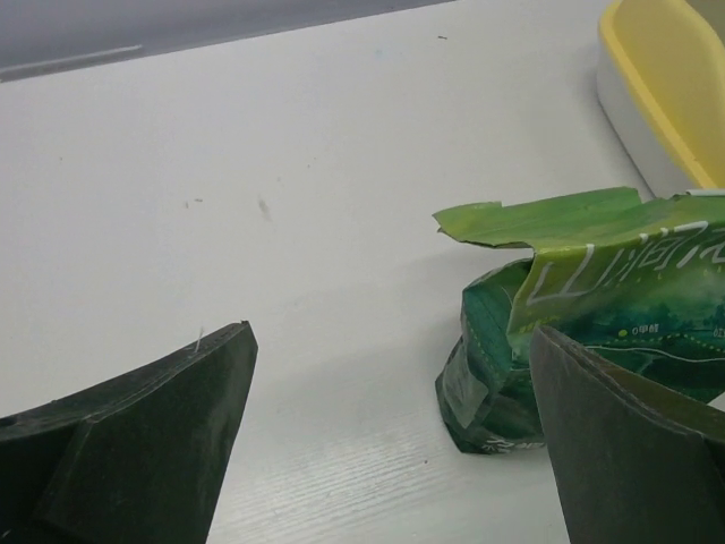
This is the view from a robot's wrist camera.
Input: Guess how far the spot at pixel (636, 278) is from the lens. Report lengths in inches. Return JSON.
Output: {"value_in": 9.5}
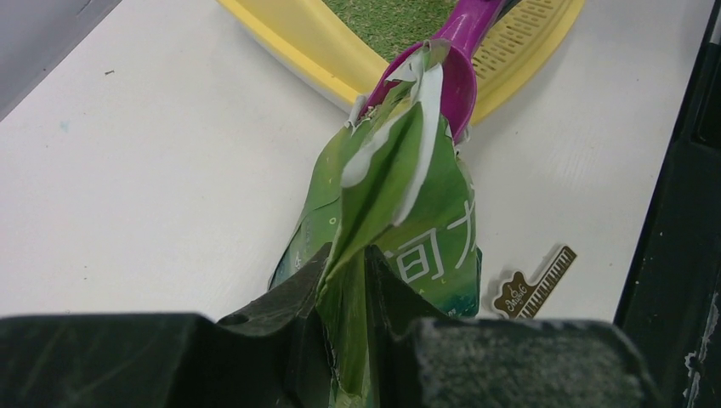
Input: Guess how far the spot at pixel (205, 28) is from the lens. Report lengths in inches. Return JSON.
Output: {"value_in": 18.7}
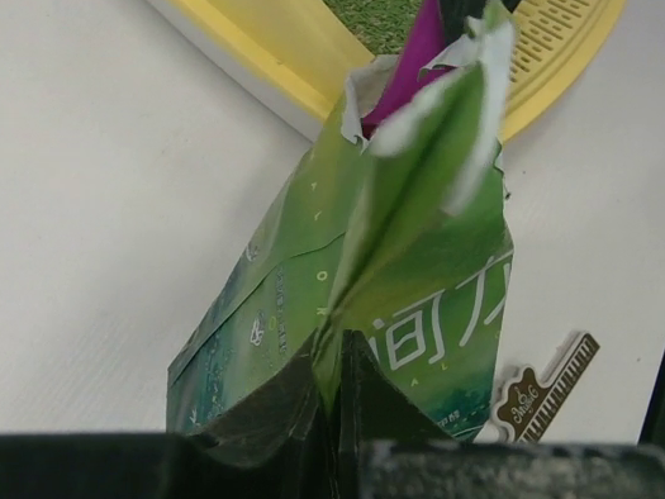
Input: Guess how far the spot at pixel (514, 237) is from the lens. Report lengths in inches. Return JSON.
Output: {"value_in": 15.9}
